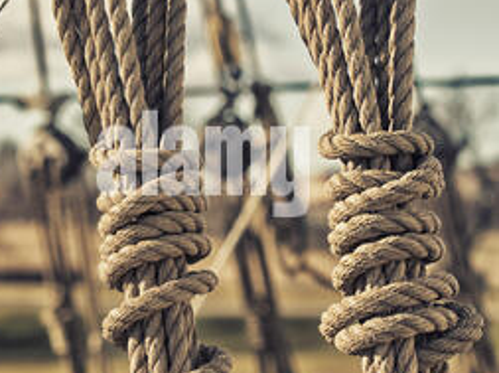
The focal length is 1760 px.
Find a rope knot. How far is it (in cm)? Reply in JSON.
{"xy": [393, 249], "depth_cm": 147.7}
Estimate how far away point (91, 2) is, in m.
1.54
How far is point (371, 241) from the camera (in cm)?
149.5
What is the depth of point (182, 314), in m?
1.49
